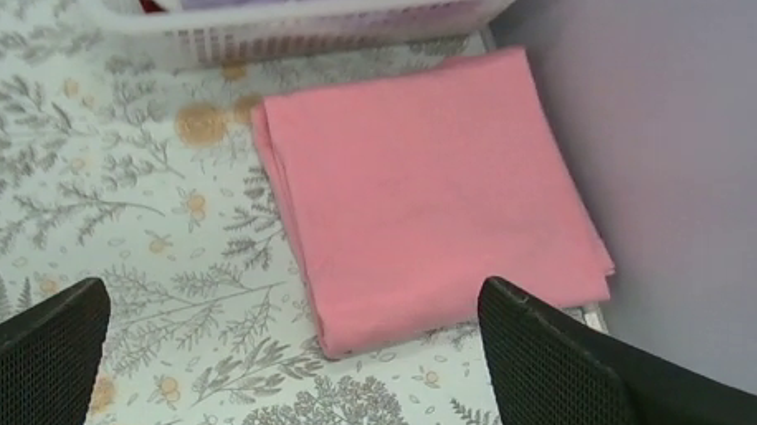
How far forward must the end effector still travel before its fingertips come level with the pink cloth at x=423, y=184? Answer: 231 millimetres
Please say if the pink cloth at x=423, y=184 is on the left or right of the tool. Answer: right
